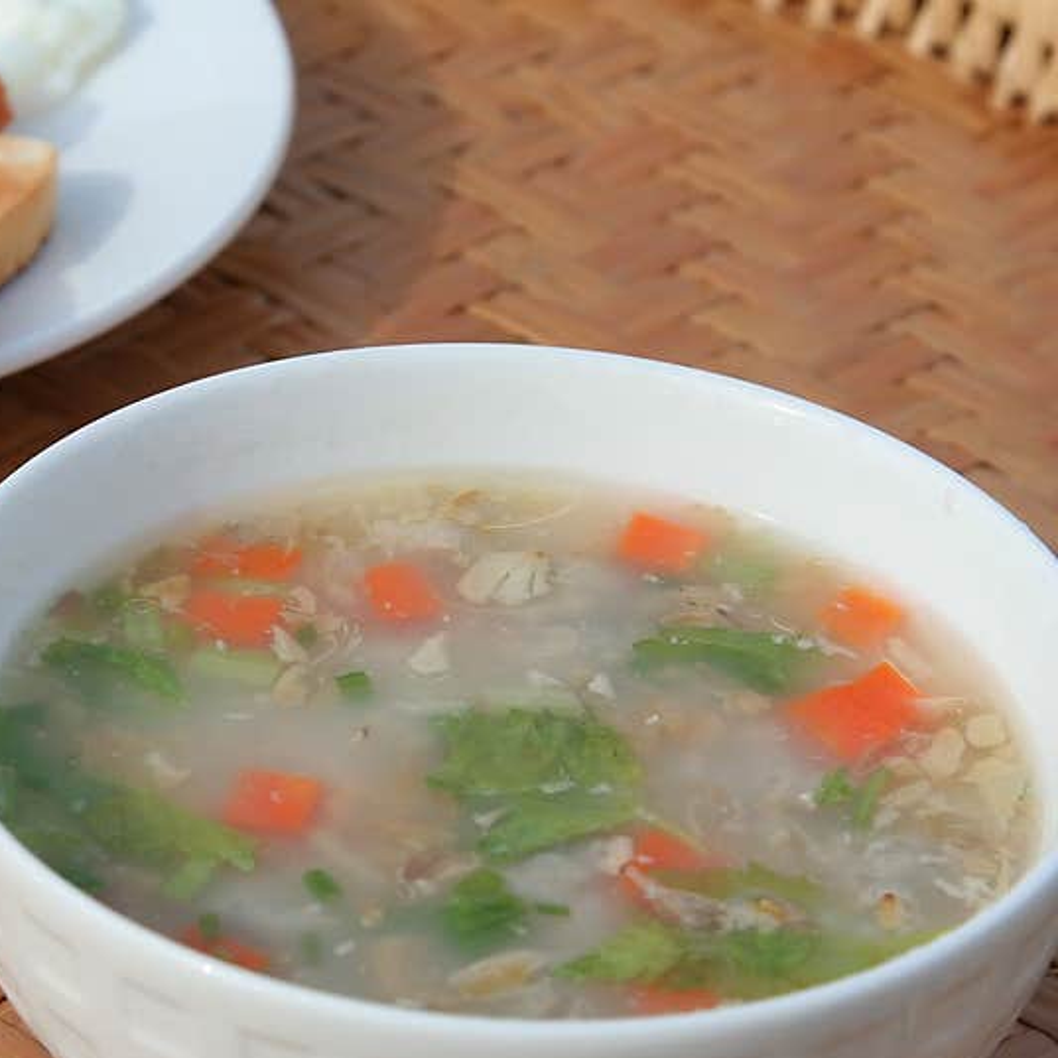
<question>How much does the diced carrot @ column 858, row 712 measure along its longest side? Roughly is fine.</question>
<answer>Approx. 15 millimetres.</answer>
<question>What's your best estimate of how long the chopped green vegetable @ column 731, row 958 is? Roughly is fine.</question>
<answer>Approx. 39 millimetres.</answer>
